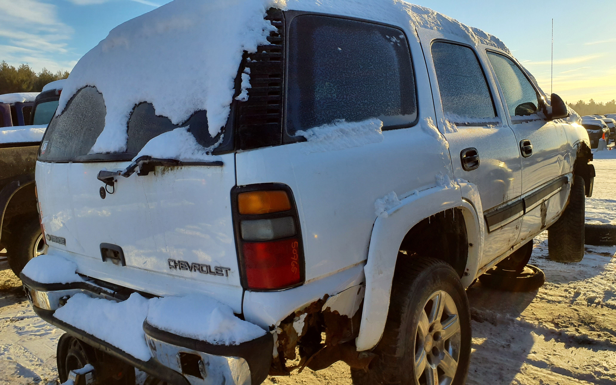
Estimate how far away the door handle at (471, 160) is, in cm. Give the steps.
Edge pixels: (469, 147), (469, 170)
Physical size ≈ 11.4 cm
Size in the image = 170 - 147 = 23 px
Focal length ≈ 450 px
Distance = focal length · physical size / size in the image = 450 · 11.4 / 23 = 223.0 cm
